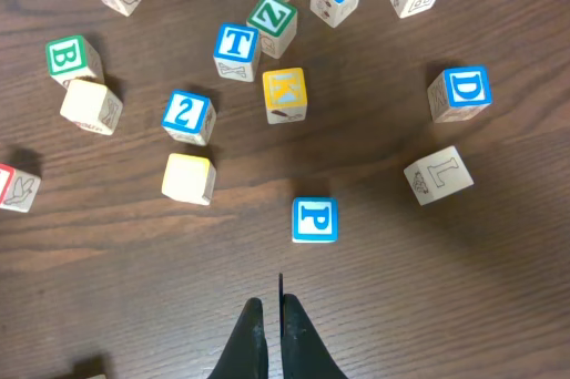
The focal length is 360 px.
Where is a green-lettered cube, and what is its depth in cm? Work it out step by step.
Position in the image: (73, 57)
Edge pixels: (70, 37), (76, 78)
Span in pixels = sqrt((76 - 70)^2 + (78 - 37)^2) = 41 px
Real span: about 3.4 cm
Distance from the camera = focal length * real span / span in pixels = 360 * 3.4 / 41 = 29.9 cm
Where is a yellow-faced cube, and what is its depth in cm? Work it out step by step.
Position in the image: (190, 176)
Edge pixels: (165, 175), (213, 183)
Span in pixels = sqrt((213 - 165)^2 + (183 - 175)^2) = 49 px
Real span: about 3.4 cm
Distance from the camera = focal length * real span / span in pixels = 360 * 3.4 / 49 = 25.0 cm
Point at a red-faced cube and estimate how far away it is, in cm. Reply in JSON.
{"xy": [2, 187], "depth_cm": 26.0}
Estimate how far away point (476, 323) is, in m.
0.258
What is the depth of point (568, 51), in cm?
29.2
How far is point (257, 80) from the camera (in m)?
0.299
